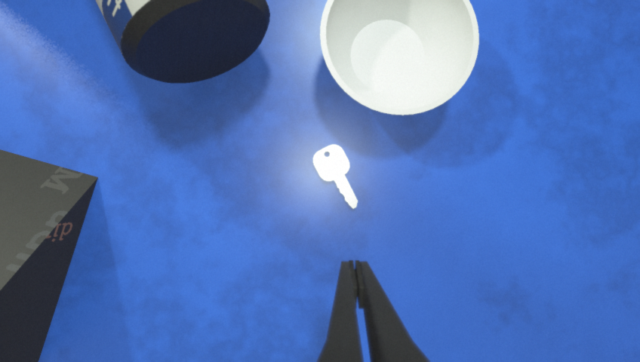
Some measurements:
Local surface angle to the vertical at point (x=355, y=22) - 41 deg
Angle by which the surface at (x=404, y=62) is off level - 0 deg
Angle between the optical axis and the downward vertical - 3 deg
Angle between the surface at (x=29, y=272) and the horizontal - 90 deg
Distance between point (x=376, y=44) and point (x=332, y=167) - 8.1 cm
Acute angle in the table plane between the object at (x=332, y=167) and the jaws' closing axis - 63 deg
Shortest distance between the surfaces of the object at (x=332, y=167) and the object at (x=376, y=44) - 3.1 cm
